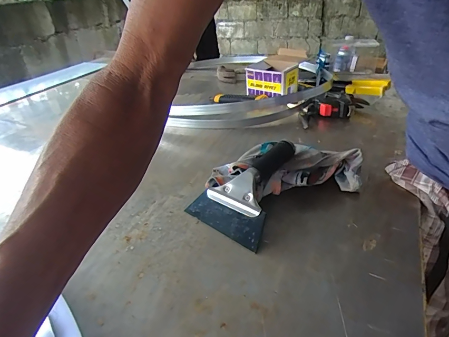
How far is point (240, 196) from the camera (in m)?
0.415
